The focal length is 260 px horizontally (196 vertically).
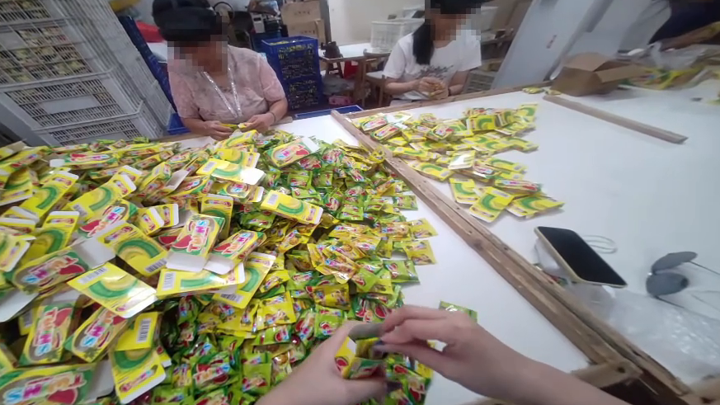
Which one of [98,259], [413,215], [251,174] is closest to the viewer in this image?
[98,259]

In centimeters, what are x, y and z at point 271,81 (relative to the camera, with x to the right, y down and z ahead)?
(-36.7, -66.2, 99.5)

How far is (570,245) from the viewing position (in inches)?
21.52

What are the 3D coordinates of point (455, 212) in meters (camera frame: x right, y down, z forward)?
(0.208, 0.030, 0.653)

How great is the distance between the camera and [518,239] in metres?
0.64

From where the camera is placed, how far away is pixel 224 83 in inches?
37.22

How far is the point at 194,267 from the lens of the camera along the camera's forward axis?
14.59 inches

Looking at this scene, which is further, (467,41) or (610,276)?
(467,41)

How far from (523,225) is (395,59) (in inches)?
45.63

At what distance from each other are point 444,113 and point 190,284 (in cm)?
124.3

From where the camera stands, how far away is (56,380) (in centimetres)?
27.0

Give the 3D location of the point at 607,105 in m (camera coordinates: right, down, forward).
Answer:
(0.934, -0.503, 1.210)

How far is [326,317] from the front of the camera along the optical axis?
0.41 metres

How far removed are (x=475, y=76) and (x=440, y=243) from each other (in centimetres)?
342.0

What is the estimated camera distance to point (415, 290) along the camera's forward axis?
512 millimetres

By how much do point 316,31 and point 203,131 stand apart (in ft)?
13.19

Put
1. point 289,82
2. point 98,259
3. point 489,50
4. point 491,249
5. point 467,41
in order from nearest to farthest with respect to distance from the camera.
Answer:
point 98,259 < point 491,249 < point 467,41 < point 289,82 < point 489,50

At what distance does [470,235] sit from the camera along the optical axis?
1.941 ft

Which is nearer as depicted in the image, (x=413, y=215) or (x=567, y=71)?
(x=413, y=215)

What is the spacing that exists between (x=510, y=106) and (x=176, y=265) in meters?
1.44

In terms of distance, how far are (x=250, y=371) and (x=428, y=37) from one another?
1638 millimetres

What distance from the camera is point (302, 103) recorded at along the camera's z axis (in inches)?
114.68

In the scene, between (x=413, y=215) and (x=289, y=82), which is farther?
(x=289, y=82)
